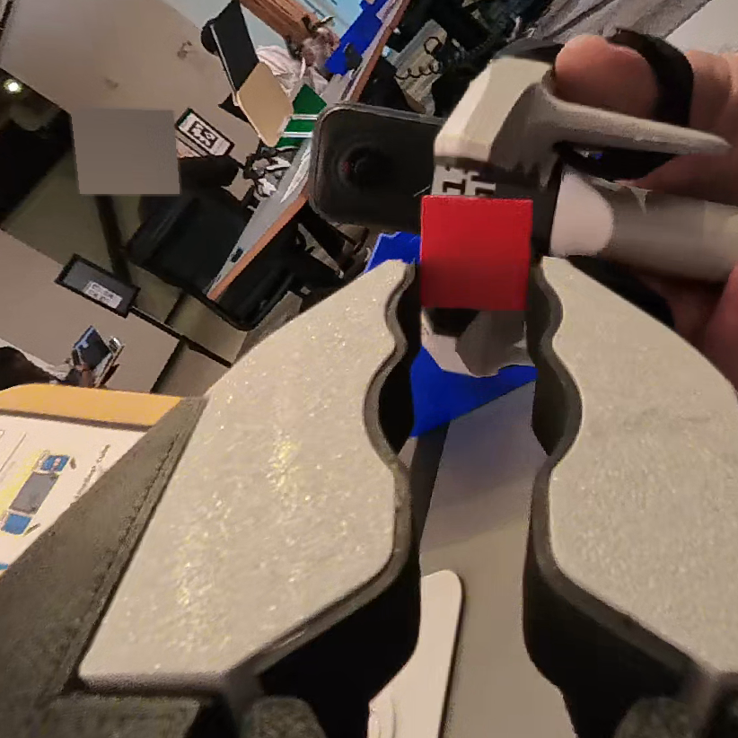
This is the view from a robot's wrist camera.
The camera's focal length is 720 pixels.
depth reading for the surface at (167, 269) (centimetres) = 333.9
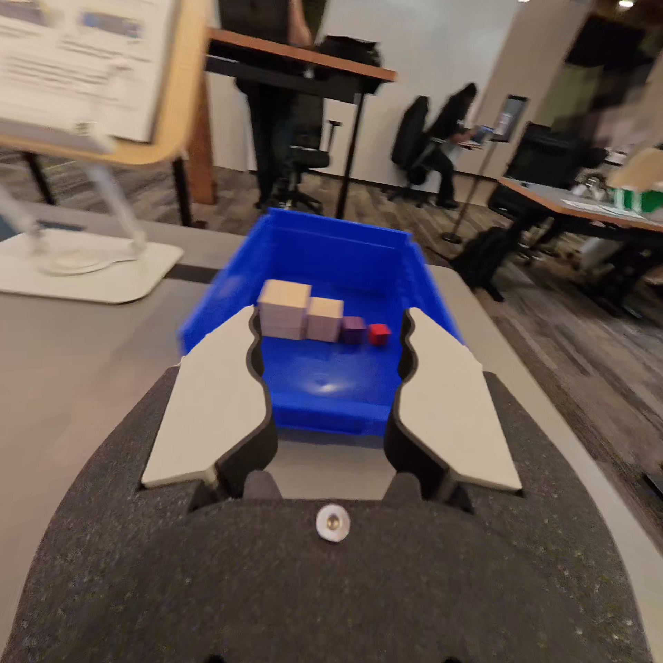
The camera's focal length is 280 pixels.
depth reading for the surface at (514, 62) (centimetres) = 492.1
